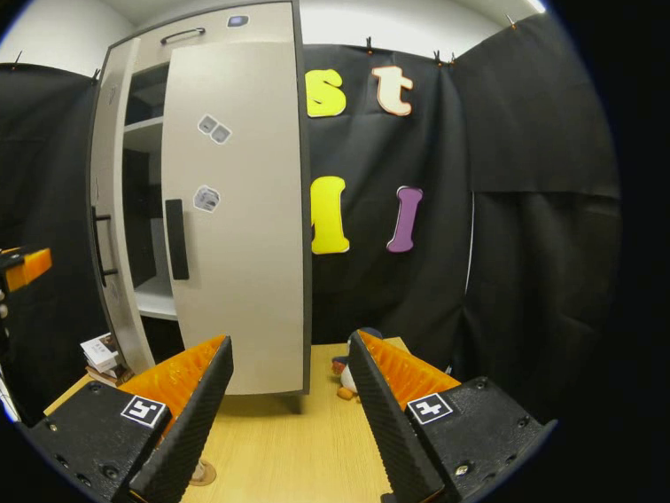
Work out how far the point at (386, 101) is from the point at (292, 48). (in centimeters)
65.3 cm.

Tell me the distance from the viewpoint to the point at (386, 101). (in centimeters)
89.4 cm.

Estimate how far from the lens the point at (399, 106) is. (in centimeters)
90.7 cm.

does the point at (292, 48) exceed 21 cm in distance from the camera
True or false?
True.

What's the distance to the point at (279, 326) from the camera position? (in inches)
18.7 in.

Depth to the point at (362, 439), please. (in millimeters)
465 mm.

